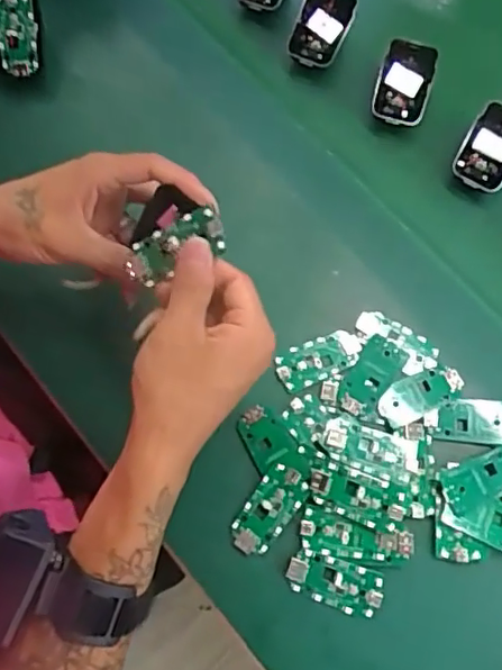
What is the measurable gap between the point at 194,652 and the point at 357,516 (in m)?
0.767

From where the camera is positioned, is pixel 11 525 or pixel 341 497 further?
pixel 341 497

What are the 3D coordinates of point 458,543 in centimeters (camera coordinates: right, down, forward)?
(14.2, 14.2, 44.3)

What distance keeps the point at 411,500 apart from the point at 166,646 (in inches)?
30.99

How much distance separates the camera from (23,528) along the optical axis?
13.77 inches

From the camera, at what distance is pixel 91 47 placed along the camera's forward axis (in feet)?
1.868

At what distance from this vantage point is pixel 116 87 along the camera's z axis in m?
0.566

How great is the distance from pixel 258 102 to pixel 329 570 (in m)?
0.387

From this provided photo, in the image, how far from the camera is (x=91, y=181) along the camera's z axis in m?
0.393

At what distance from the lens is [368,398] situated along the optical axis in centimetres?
47.2

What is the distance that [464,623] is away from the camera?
0.441 metres

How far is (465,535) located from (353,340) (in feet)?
0.514

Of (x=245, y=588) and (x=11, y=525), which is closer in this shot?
(x=11, y=525)

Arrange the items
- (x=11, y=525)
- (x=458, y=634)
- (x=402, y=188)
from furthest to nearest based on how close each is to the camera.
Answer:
(x=402, y=188) > (x=458, y=634) > (x=11, y=525)

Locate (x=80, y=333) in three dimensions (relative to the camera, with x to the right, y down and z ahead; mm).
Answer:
(-130, -1, 488)

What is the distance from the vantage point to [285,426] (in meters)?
0.468

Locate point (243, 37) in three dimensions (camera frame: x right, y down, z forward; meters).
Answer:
(-0.007, -0.273, 0.581)

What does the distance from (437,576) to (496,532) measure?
5.1 cm

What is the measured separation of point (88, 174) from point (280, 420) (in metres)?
0.216

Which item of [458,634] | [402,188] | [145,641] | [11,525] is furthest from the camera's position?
[145,641]

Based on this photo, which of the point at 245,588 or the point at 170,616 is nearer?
the point at 245,588

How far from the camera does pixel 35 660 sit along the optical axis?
356mm

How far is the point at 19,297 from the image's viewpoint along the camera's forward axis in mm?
510
